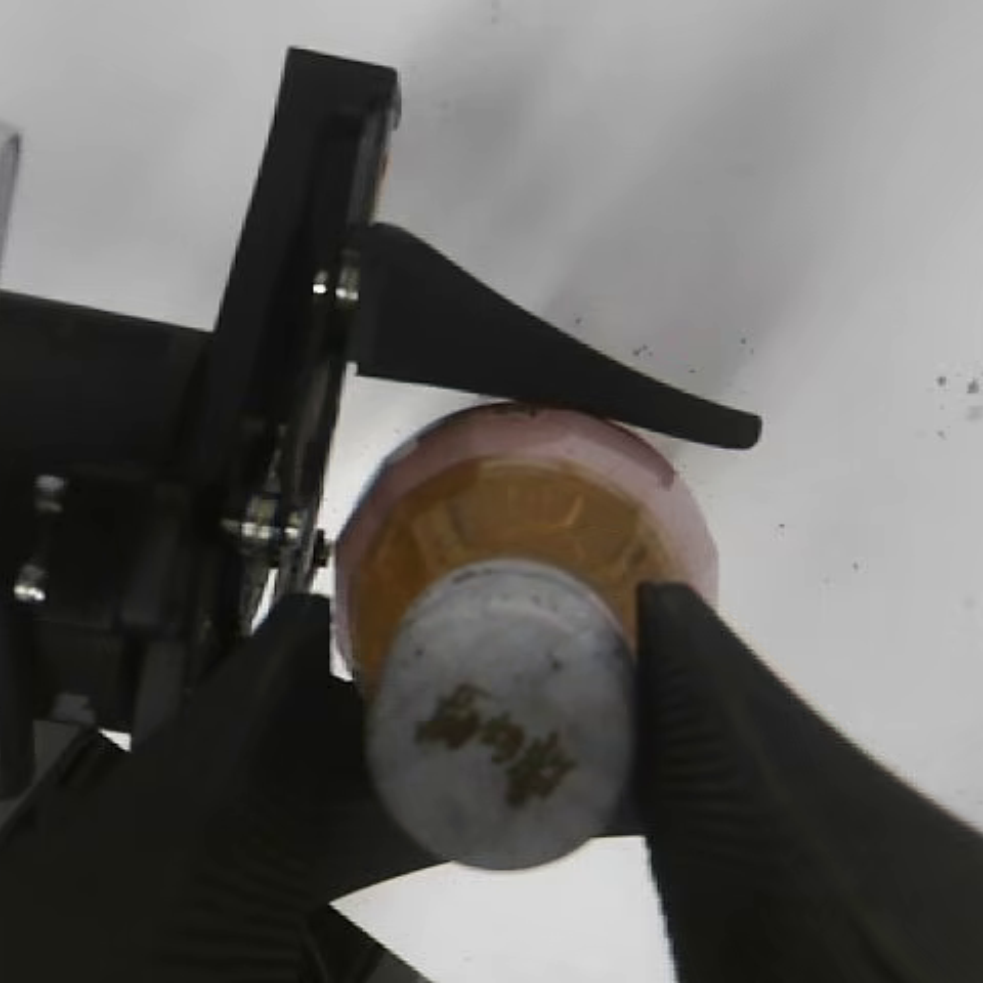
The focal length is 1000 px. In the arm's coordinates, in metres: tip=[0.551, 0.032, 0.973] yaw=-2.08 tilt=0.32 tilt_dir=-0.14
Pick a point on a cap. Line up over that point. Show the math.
Cap: at (496, 740)
Spot straight below the gripper: (486, 665)
Error right in the image ~ 0.003 m
Error up in the image ~ -0.001 m
Image right, in the arm's axes = (cos(yaw), sin(yaw)) = (cos(-2.08), sin(-2.08)) = (-0.487, -0.873)
Image up, in the arm's axes = (-sin(yaw), cos(yaw)) = (0.873, -0.487)
Move = error right * image right + error up * image up = 0.003 * (-0.487, -0.873) + (-0.001) * (0.873, -0.487) = (-0.002, -0.002) m
Goal = tip + move = (0.551, 0.032) + (-0.002, -0.002) = (0.549, 0.030) m
Length of the move = sqrt((-0.002)**2 + (-0.002)**2) = 0.003 m
Lined up already (within 0.02 m)? 0.003 < 0.02, so yes
